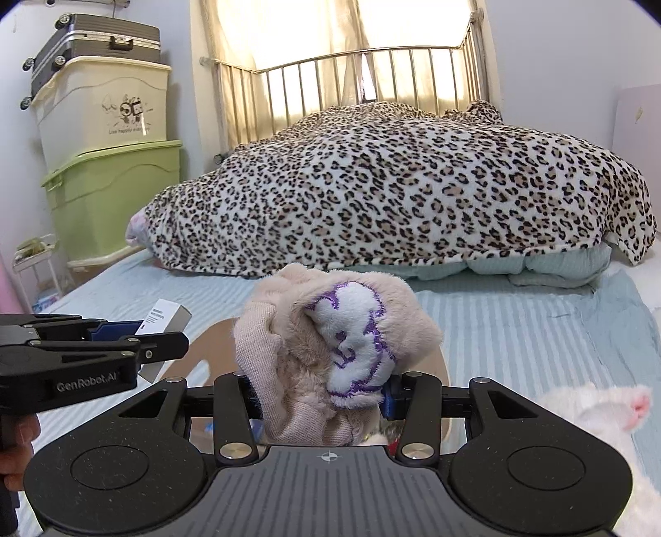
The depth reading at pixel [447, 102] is 59.5 inches.
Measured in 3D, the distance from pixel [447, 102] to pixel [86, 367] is 78.9 inches.
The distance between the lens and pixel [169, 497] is 1.6 inches.
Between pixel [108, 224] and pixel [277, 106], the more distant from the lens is pixel [277, 106].
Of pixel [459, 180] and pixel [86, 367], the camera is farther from pixel [459, 180].
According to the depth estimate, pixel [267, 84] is 69.3 inches from the camera.
